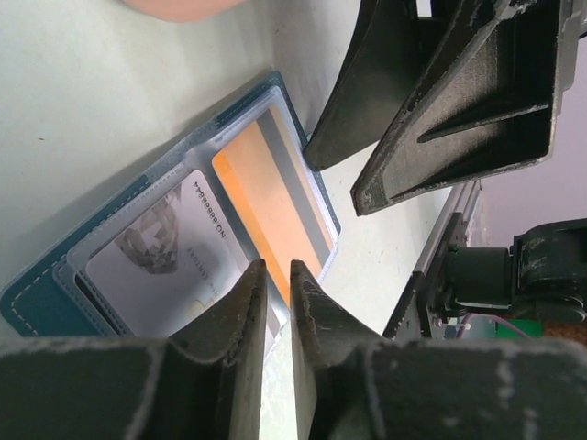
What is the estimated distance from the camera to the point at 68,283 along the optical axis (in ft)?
0.335

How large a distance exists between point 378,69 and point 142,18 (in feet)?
0.363

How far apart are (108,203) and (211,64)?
0.079 m

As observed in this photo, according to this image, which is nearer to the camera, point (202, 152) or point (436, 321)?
point (202, 152)

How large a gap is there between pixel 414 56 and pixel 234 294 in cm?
15.9

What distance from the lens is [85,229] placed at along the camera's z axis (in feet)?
0.357

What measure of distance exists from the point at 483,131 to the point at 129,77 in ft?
0.461

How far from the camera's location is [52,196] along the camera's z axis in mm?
109

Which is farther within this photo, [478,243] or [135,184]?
[478,243]

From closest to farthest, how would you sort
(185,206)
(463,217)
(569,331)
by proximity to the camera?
(185,206) < (463,217) < (569,331)

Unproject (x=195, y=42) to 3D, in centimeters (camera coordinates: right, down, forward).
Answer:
(-4.0, -7.2, 15.7)

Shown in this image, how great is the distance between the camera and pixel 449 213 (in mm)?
502

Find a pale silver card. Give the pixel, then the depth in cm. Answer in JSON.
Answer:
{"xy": [157, 266], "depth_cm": 12.5}

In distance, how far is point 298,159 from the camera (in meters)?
0.197

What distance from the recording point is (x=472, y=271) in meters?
0.422

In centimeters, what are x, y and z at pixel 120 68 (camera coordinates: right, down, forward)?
(-5.8, -5.1, 12.9)

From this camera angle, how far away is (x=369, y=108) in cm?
20.1

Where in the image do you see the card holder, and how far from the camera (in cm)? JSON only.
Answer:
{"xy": [42, 298], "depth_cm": 9.8}

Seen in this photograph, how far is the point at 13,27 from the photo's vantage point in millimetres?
103
